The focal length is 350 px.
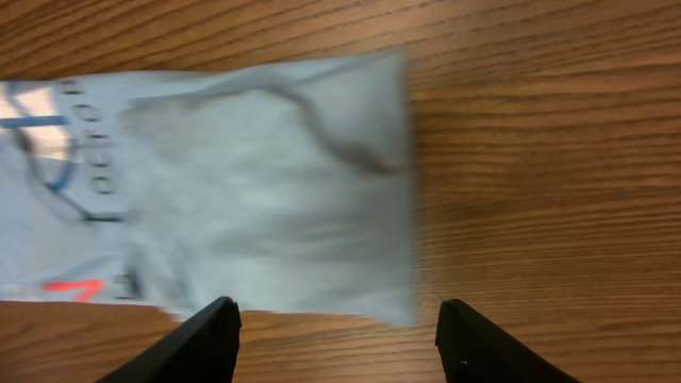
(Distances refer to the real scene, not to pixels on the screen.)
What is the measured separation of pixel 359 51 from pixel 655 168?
180mm

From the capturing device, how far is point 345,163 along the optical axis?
8.77 inches

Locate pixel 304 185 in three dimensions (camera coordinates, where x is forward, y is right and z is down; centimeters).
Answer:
(23.3, -2.2, -0.3)

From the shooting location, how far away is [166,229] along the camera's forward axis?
0.263 m

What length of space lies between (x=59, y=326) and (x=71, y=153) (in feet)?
0.588

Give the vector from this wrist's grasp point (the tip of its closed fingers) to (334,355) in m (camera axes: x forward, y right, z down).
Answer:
(0.180, -0.002, 0.097)

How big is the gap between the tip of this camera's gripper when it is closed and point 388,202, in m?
0.138

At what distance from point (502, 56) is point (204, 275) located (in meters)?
0.254

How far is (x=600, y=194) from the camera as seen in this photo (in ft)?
0.661

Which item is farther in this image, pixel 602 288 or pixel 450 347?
pixel 602 288

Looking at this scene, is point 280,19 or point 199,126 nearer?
point 280,19

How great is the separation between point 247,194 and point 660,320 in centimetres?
28.2

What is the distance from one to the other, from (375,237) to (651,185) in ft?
0.534

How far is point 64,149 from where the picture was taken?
0.257 meters

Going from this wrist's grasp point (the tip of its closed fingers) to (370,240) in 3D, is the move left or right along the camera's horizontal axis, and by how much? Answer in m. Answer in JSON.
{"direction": "right", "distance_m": 0.023}

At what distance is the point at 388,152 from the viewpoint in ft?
0.707

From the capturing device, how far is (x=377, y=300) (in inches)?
9.89

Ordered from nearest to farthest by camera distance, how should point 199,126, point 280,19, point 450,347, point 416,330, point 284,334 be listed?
point 450,347 → point 280,19 → point 199,126 → point 416,330 → point 284,334

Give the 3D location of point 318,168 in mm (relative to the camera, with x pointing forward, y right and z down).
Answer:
(227, -12, -14)

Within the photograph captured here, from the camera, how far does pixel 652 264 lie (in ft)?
0.685

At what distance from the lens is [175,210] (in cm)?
25.6

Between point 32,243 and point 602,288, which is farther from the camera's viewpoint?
point 32,243

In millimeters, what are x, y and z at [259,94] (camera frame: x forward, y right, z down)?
(218, -50, -61)

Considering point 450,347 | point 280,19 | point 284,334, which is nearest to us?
point 450,347

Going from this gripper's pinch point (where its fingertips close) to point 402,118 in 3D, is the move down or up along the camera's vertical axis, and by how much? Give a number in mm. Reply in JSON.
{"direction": "up", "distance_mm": 78}

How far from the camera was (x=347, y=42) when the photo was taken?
0.199m

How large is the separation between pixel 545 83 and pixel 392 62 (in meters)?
0.085
